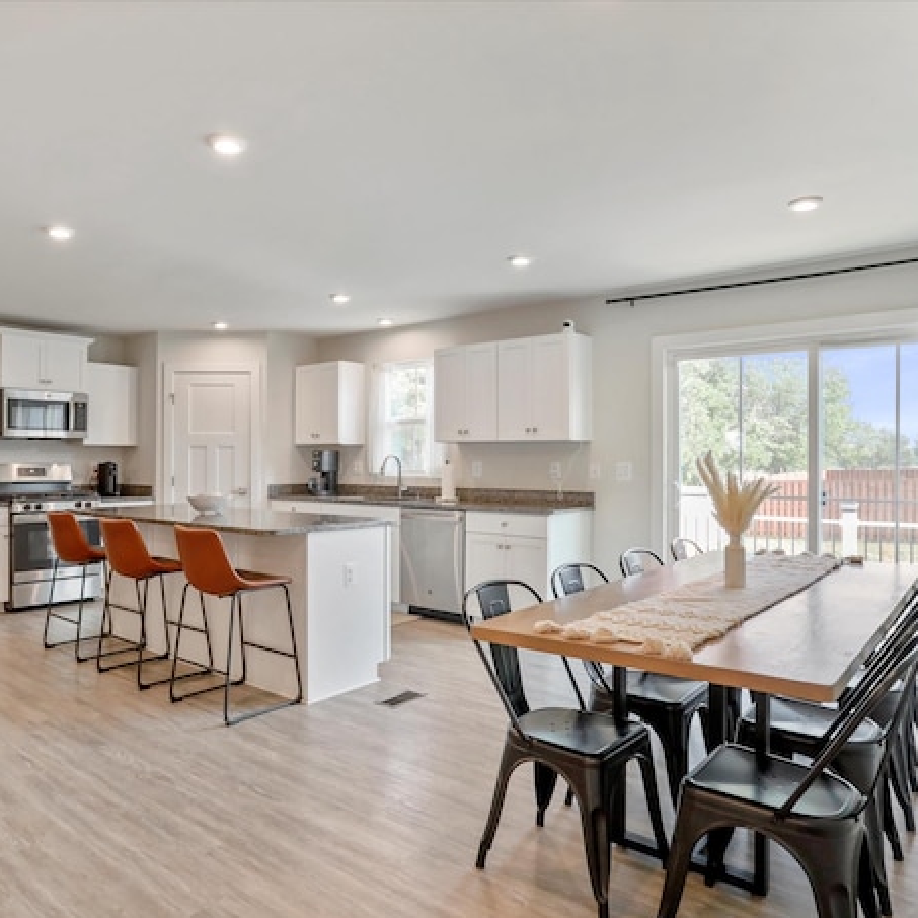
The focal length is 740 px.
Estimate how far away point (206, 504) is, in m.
4.56
